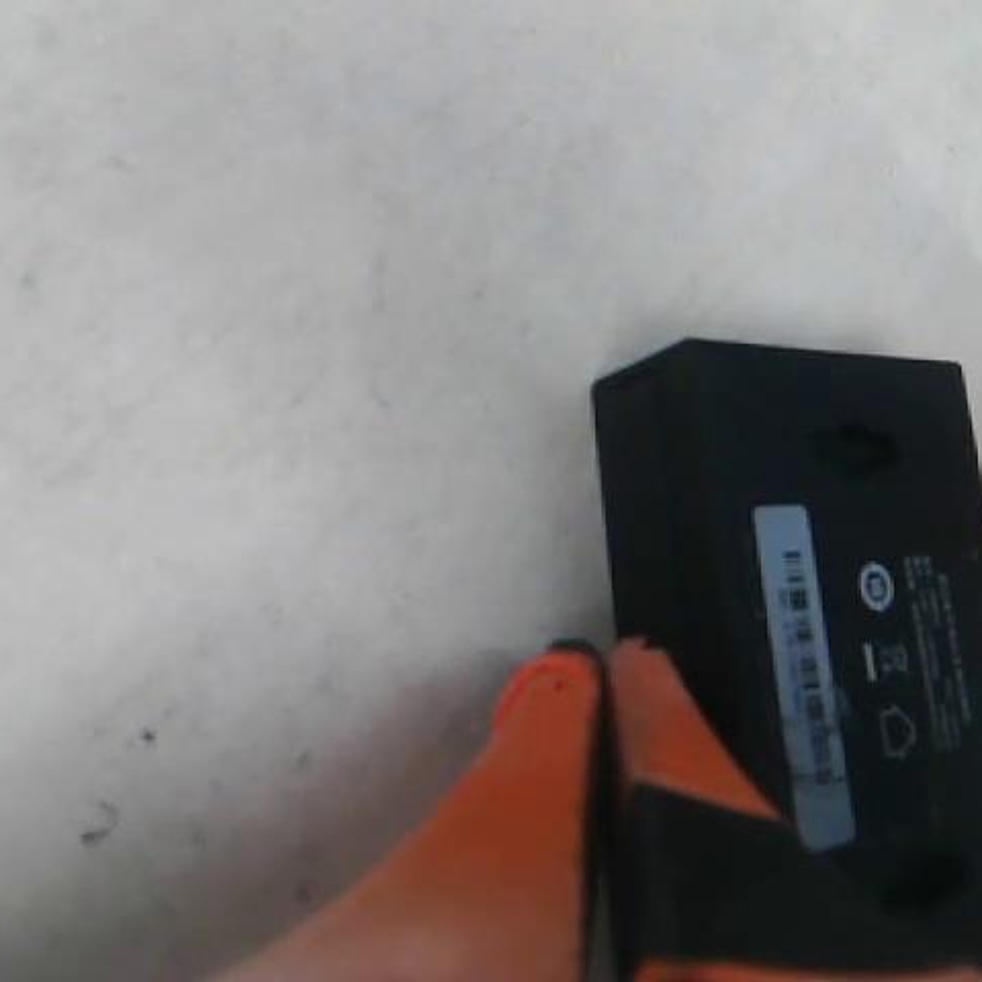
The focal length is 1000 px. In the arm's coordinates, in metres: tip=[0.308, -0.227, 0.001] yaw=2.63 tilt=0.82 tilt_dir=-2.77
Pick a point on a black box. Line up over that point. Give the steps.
Black box: pixel (798, 537)
Going straight down, the gripper lands at: (612, 714)
Offset right in the image ≈ 0.013 m
Offset up in the image ≈ 0.020 m
Image right, in the arm's axes = (cos(yaw), sin(yaw)) = (cos(2.63), sin(2.63)) = (-0.872, 0.490)
Image up, in the arm's axes = (-sin(yaw), cos(yaw)) = (-0.490, -0.872)
Move = offset right · image right + offset up · image up = 0.013 · (-0.872, 0.490) + 0.020 · (-0.490, -0.872) = (-0.021, -0.011) m
Target = tip + move = (0.308, -0.227) + (-0.021, -0.011) = (0.287, -0.238) m
Length of the move = √((-0.021)² + (-0.011)²) = 0.024 m
Lined up before moving (within 0.02 m)? 0.024 ≥ 0.02, so no
